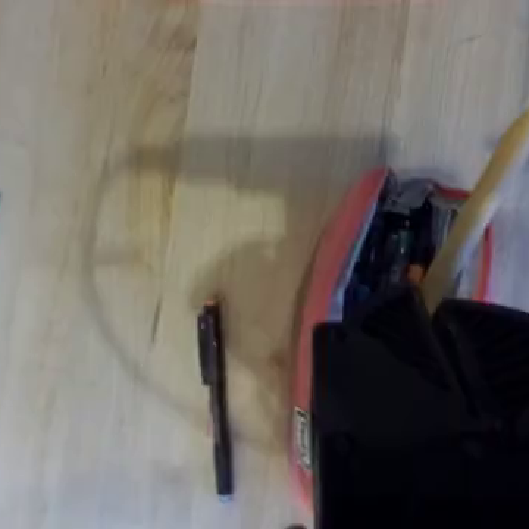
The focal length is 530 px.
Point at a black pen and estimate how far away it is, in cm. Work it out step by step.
Position in the image: (207, 322)
Edge pixels: (206, 303), (226, 499)
Size in pixels = √((226 − 206)² + (499 − 303)²) = 197 px
Actual size ≈ 13.1 cm
Depth = focal length × actual size ÷ size in pixels = 530 × 13.1 ÷ 197 = 35.2 cm
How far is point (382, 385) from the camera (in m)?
0.140
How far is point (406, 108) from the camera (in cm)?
36.3
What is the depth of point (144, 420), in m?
0.359
